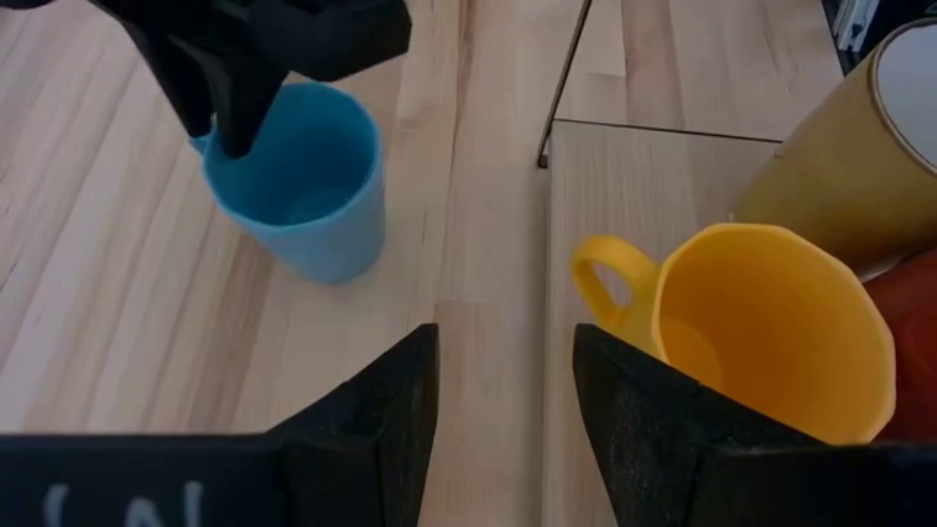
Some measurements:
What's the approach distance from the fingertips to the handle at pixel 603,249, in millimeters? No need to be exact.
93

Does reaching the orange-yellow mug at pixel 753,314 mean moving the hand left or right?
right

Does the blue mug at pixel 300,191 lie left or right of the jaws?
left

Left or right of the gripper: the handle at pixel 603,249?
right

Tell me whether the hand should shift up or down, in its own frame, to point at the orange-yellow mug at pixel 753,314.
down

